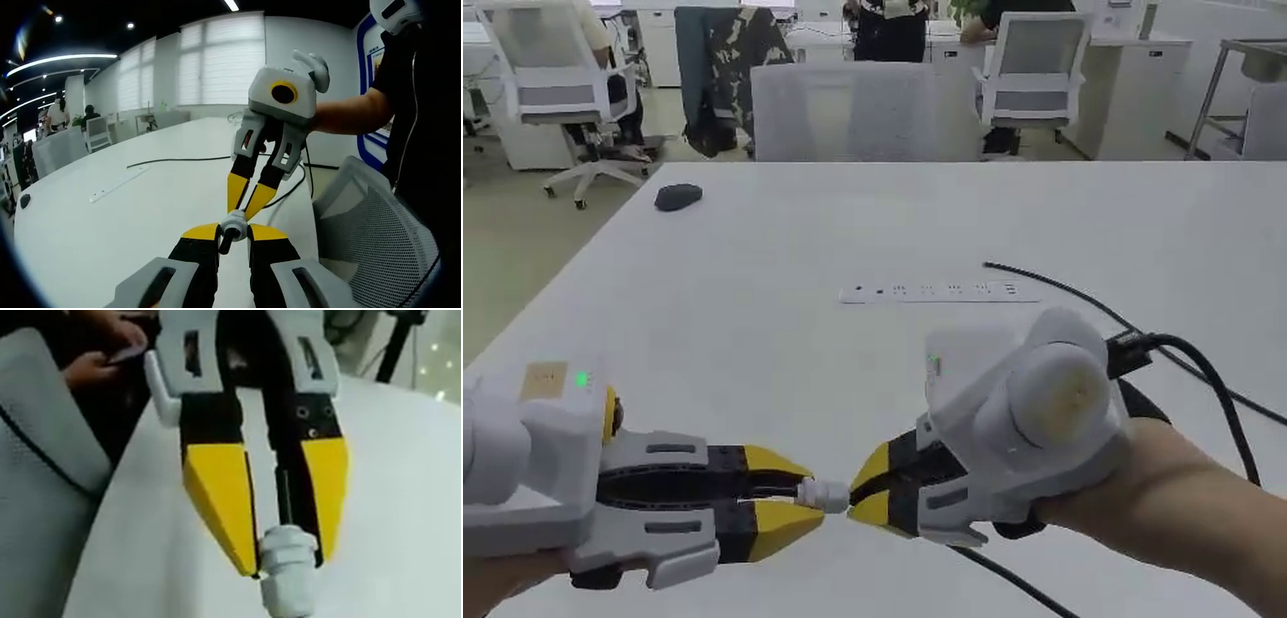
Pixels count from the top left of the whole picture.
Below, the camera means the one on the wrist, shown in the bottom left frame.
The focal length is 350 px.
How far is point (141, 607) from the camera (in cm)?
22.9
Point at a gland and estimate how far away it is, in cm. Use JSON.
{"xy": [290, 552], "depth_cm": 11.3}
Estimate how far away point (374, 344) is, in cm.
218.0
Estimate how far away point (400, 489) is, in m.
0.395
